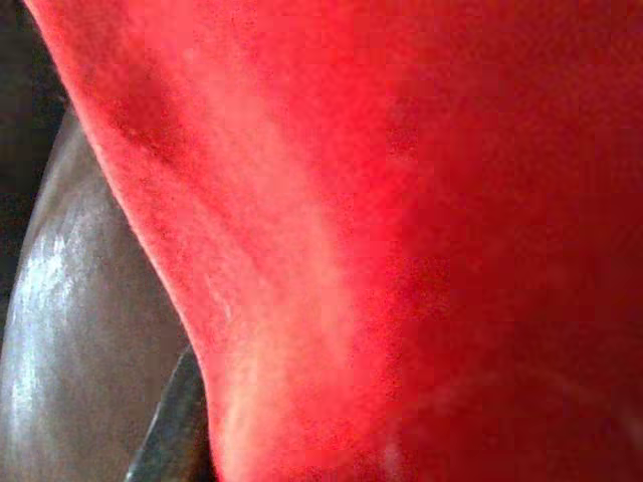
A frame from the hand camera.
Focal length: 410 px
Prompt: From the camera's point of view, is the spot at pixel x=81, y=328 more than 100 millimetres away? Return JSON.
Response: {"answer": true}

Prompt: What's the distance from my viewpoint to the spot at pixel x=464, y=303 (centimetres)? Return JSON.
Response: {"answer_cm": 4.7}

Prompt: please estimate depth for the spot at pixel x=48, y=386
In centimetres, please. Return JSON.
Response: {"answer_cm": 25.2}

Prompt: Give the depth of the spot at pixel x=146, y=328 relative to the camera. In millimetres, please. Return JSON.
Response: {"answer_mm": 202}

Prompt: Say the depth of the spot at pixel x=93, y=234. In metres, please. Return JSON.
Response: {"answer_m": 0.240}

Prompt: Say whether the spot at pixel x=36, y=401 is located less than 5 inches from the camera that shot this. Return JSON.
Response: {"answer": false}

